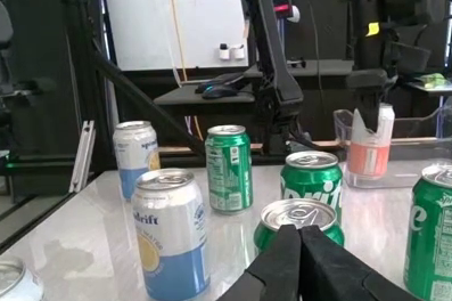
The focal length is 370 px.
the green soda can near column 298, row 211 forward separation from fingertips along the tool axis ... 13.6cm
the blue-and-white can near column 170, row 216 distance (gripper tips) ... 23.8cm
